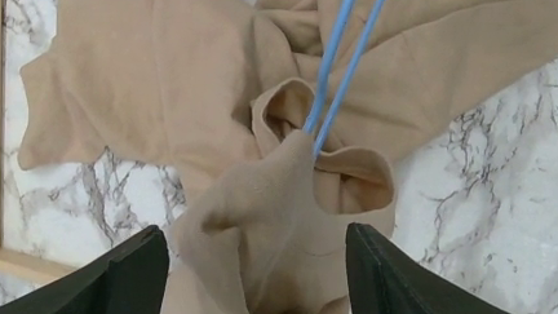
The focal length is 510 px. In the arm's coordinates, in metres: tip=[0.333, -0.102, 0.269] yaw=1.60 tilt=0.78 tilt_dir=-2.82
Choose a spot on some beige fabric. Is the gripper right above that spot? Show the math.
Beige fabric: pixel (164, 70)
Where the gripper would land: (283, 213)
Error right in the image ≈ -0.122 m
Error up in the image ≈ 0.062 m
Image right, in the arm's axes = (cos(yaw), sin(yaw)) = (cos(1.60), sin(1.60)) = (-0.029, 1.000)
Image up, in the arm's axes = (-sin(yaw), cos(yaw)) = (-1.000, -0.029)
Move = error right × image right + error up × image up = -0.122 × (-0.029, 1.000) + 0.062 × (-1.000, -0.029) = (-0.058, -0.124) m
New position = tip + move = (0.333, -0.102) + (-0.058, -0.124) = (0.275, -0.226) m
Length of the move = √((-0.058)² + (-0.124)²) = 0.137 m
Lined up (within 0.02 m)? 0.137 ≥ 0.02, so no
